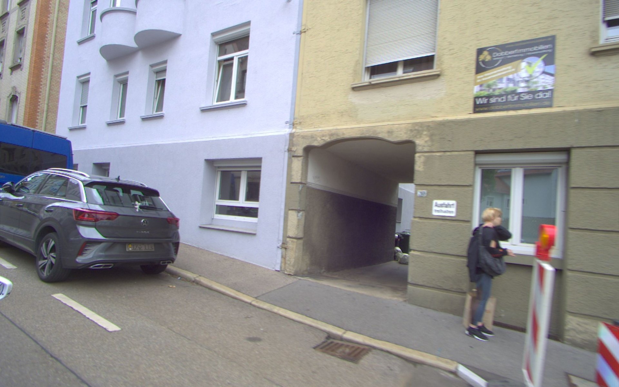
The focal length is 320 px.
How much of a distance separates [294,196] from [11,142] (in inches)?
253

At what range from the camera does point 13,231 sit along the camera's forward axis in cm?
503

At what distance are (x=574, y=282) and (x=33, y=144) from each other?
10.1m

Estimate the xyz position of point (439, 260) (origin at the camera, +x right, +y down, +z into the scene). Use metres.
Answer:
(2.02, 0.88, 5.00)

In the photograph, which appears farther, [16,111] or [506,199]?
[16,111]

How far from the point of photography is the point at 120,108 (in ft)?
35.4

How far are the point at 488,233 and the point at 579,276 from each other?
4.33ft

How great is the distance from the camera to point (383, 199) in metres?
10.9

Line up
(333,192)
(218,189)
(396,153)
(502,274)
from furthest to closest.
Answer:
(218,189) > (333,192) > (396,153) > (502,274)

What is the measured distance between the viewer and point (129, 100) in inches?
395

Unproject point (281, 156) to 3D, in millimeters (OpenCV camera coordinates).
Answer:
(-618, -922, 6720)

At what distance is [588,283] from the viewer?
4093mm

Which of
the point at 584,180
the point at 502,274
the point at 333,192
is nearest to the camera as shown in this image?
the point at 502,274

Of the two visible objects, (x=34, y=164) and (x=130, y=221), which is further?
(x=34, y=164)

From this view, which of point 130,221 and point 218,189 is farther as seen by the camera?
point 218,189

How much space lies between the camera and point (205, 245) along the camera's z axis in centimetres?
773

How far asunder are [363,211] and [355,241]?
939mm

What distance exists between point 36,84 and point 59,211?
14.4m

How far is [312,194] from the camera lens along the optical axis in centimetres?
685

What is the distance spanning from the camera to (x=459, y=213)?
4.91 metres

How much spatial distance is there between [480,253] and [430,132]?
208 centimetres

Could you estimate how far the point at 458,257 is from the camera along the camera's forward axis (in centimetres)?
489

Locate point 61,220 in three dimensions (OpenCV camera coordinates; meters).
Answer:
(-3.41, 0.24, 4.34)
